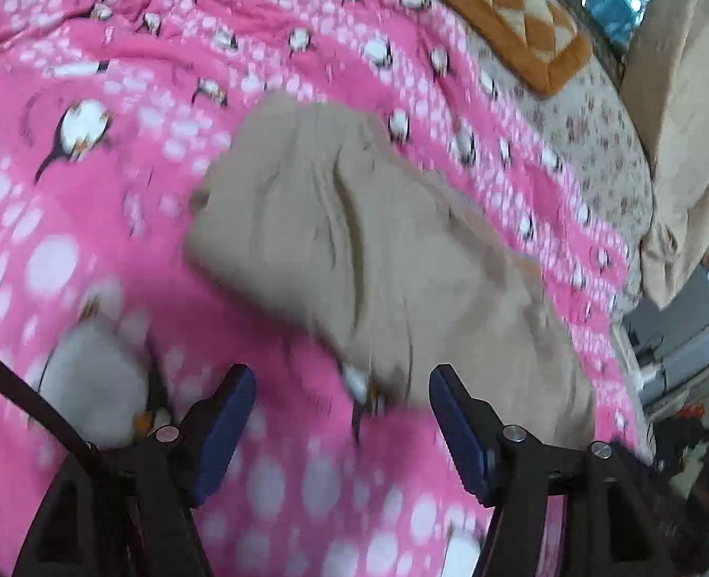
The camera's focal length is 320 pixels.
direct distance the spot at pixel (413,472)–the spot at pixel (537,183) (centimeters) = 52.4
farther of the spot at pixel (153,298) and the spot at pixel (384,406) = spot at pixel (384,406)
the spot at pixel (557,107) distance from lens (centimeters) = 44.3
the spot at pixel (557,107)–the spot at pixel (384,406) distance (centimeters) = 61.5
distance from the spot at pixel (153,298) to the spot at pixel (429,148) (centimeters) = 42.1
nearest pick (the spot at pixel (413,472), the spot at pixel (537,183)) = spot at pixel (413,472)
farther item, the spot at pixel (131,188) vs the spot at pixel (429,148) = spot at pixel (429,148)
